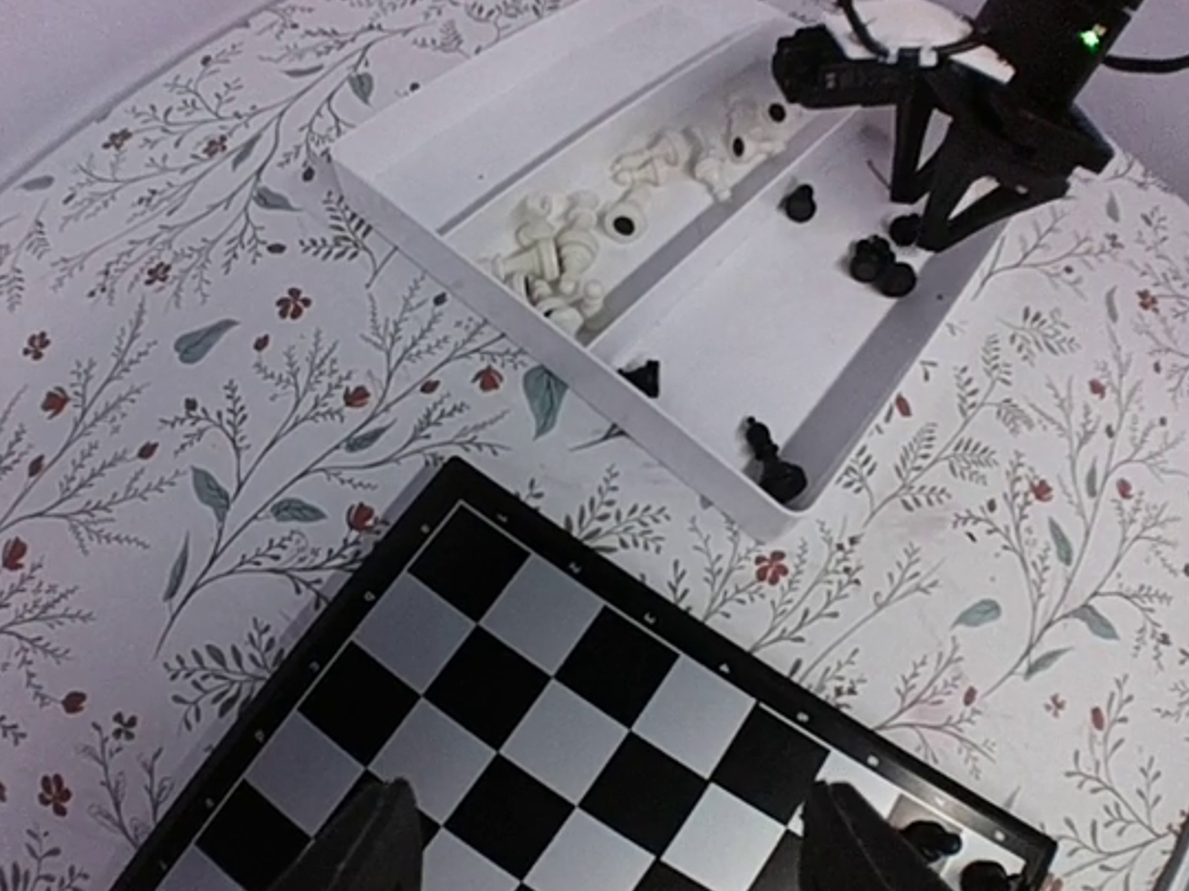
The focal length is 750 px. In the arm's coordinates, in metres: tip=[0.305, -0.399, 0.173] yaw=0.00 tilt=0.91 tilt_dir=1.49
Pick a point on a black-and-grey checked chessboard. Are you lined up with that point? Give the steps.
Black-and-grey checked chessboard: pixel (611, 768)
Going straight down, the gripper lands at: (565, 800)
Gap right in the picture ≈ 0.015 m
Gap up in the picture ≈ 0.011 m
Picture right, in the arm's axes = (cos(yaw), sin(yaw)) = (cos(0.00), sin(0.00)) = (1.000, 0.000)
Picture up, in the arm's axes = (-sin(yaw), cos(yaw)) = (0.000, 1.000)
Move = gap right * picture right + gap up * picture up = 0.015 * (1.000, 0.000) + 0.011 * (0.000, 1.000) = (0.015, 0.011) m
Target = tip + move = (0.305, -0.399) + (0.015, 0.011) = (0.320, -0.388) m
Distance to move = sqrt(0.015^2 + 0.011^2) = 0.019 m
Lined up (within 0.02 m)? 0.019 < 0.02, so yes
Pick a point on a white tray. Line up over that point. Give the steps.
White tray: pixel (734, 295)
Going straight down, the gripper lands at: (565, 800)
Gap right in the picture ≈ 0.072 m
Gap up in the picture ≈ 0.213 m
Picture right, in the arm's axes = (cos(yaw), sin(yaw)) = (cos(0.00), sin(0.00)) = (1.000, 0.000)
Picture up, in the arm's axes = (-sin(yaw), cos(yaw)) = (0.000, 1.000)
Move = gap right * picture right + gap up * picture up = 0.072 * (1.000, 0.000) + 0.213 * (0.000, 1.000) = (0.072, 0.213) m
Target = tip + move = (0.305, -0.399) + (0.072, 0.213) = (0.377, -0.186) m
Distance to move = sqrt(0.072^2 + 0.213^2) = 0.225 m
Lined up before moving (within 0.02 m)? 0.225 >= 0.02, so no
